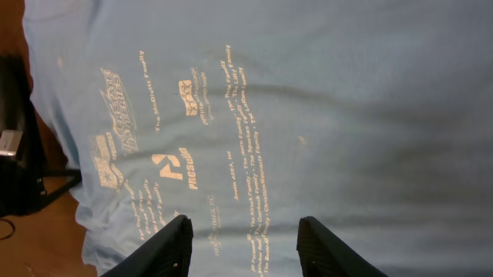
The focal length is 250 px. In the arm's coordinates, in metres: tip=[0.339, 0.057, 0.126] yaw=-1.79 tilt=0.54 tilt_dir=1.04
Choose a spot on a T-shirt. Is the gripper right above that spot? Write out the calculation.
T-shirt: at (250, 115)
Spot straight below the gripper: (325, 141)
Offset right in the image ≈ -0.071 m
Offset up in the image ≈ 0.016 m
Image right, in the arm's axes = (cos(yaw), sin(yaw)) = (cos(-1.79), sin(-1.79)) = (-0.217, -0.976)
Image up, in the arm's axes = (-sin(yaw), cos(yaw)) = (0.976, -0.217)
Move = offset right × image right + offset up × image up = -0.071 × (-0.217, -0.976) + 0.016 × (0.976, -0.217) = (0.031, 0.066) m
Goal = tip + move = (0.339, 0.057) + (0.031, 0.066) = (0.370, 0.123) m
Distance to move = √(0.031² + 0.066²) = 0.073 m
Lined up (within 0.02 m)? 0.073 ≥ 0.02, so no
